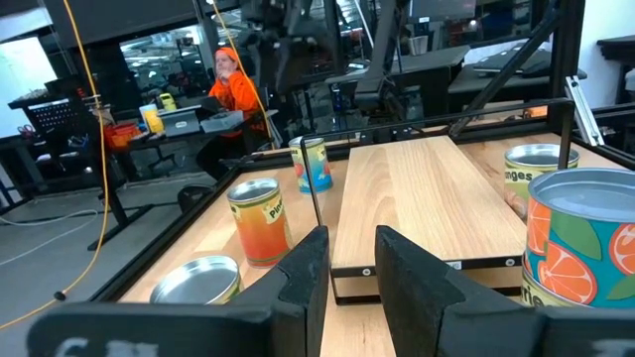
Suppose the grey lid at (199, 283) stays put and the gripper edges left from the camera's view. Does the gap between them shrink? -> Yes
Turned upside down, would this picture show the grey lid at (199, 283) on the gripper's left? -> No
